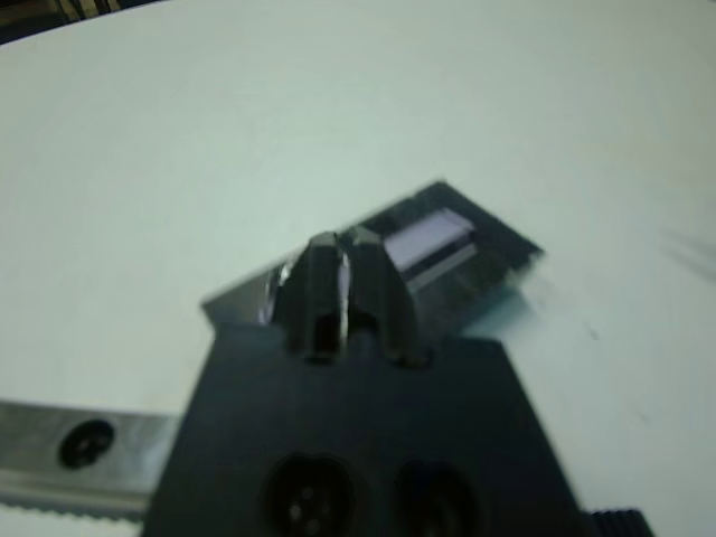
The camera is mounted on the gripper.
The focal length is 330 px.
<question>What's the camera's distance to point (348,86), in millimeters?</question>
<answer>228 millimeters or so.</answer>
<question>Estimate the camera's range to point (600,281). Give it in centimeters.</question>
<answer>Roughly 13.3 centimeters.</answer>
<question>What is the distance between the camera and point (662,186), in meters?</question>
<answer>About 0.164 meters.</answer>
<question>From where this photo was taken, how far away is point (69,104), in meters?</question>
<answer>It's roughly 0.228 meters from the lens.</answer>
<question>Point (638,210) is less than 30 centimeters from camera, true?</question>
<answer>Yes</answer>
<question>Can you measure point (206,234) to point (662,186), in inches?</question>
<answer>It comes to 9.0 inches.</answer>
